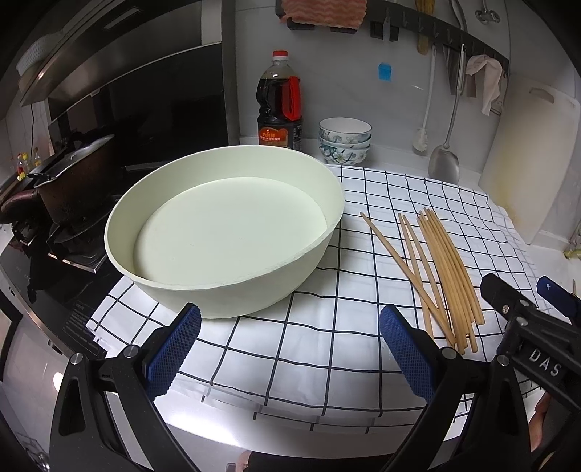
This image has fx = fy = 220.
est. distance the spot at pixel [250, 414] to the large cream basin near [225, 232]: 204 millimeters
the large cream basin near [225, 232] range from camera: 268 millimeters
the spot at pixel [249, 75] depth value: 425 millimeters
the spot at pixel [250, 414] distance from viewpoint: 140 millimeters
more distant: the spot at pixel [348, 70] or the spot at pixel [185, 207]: the spot at pixel [348, 70]
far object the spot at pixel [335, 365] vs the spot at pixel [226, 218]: the spot at pixel [226, 218]
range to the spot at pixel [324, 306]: 220 millimeters
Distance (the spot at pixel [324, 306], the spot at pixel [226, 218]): 170 millimeters
